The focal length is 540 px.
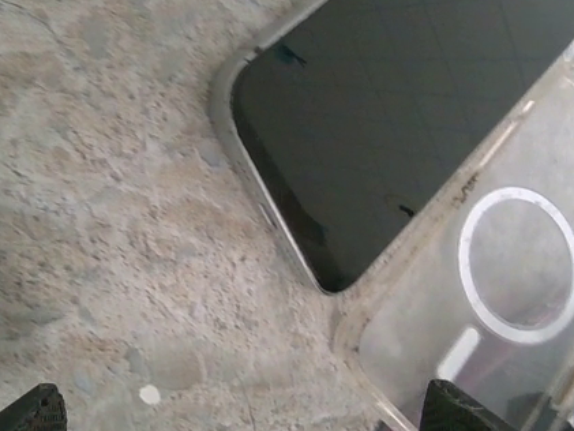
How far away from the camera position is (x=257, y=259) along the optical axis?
135 mm

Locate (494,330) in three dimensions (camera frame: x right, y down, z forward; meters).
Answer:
(0.088, 0.049, 0.236)

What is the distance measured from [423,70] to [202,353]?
95mm

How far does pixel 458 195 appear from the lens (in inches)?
7.52

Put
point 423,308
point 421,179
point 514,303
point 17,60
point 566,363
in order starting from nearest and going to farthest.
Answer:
point 17,60
point 421,179
point 423,308
point 514,303
point 566,363

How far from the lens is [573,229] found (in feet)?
0.887

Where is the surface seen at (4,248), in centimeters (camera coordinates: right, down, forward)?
(-5.1, 0.6, 9.3)

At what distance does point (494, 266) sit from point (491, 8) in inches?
4.05

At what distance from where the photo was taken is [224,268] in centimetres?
12.8

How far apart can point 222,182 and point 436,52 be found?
73 mm

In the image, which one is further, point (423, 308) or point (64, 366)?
point (423, 308)

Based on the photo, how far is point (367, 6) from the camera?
0.426 ft

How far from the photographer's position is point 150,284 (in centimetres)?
11.5

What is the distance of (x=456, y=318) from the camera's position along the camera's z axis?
210mm

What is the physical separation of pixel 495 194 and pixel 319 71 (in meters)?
0.113

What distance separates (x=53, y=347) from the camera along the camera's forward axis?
0.337 ft

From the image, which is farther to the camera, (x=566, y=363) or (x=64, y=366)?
(x=566, y=363)

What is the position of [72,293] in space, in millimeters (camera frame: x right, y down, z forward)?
(-43, 16, 103)

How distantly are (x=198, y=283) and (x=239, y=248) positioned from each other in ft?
0.044

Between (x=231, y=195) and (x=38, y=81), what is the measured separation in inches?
1.95

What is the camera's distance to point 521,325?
25.5 cm

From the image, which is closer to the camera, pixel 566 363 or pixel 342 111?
pixel 342 111

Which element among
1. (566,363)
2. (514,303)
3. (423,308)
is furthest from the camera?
(566,363)
